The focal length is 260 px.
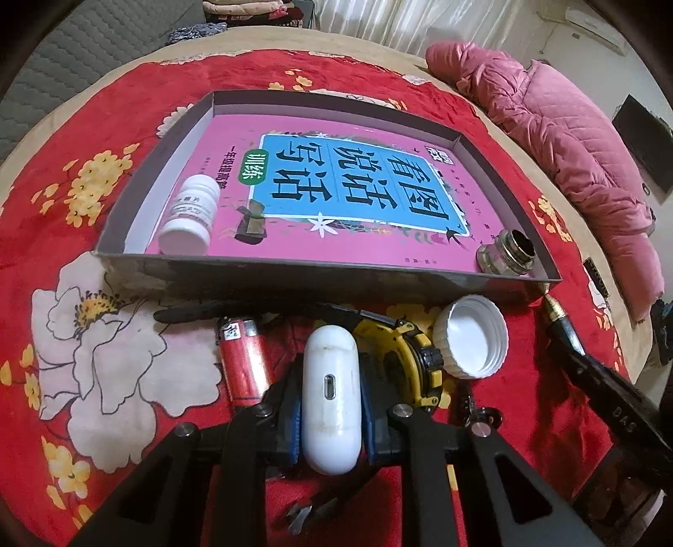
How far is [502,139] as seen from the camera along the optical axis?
46.4 centimetres

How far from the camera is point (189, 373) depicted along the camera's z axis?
10.3cm

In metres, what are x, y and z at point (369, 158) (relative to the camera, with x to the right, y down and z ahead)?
(0.031, -0.120, 0.206)

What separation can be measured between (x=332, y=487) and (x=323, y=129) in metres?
0.283

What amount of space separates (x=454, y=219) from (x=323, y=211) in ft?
0.365

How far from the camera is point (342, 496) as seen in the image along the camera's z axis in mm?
88

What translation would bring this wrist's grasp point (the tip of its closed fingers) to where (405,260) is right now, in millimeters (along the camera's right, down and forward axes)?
(44, -56, 24)

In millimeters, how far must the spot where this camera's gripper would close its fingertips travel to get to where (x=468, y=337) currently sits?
84

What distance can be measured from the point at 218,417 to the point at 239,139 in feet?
0.700

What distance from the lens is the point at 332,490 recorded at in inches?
3.59

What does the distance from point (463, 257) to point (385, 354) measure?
10.1 centimetres

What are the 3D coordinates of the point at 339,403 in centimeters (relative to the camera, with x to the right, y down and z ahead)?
(0.2, 3.5, 7.8)

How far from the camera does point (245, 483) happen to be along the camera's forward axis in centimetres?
4.9

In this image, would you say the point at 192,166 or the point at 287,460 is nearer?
the point at 287,460

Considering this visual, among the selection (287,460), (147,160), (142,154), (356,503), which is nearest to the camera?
(287,460)

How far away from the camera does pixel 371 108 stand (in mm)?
230

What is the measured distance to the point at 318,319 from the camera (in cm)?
12.7

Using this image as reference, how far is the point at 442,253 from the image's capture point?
0.543 ft

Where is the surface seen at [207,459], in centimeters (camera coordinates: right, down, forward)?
(-3.9, 5.2, 6.2)

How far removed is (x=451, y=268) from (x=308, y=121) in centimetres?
20.4

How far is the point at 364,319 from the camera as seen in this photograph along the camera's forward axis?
0.391 feet

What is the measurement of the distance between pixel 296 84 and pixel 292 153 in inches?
7.62

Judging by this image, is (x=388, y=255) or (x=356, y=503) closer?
(x=356, y=503)

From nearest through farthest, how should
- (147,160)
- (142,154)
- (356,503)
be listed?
1. (356,503)
2. (147,160)
3. (142,154)

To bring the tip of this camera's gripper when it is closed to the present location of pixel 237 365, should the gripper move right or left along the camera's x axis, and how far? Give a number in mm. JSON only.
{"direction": "left", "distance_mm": 42}

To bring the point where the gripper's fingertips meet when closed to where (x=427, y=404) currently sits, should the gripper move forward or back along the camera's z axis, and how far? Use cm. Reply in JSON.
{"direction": "back", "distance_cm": 3.4}
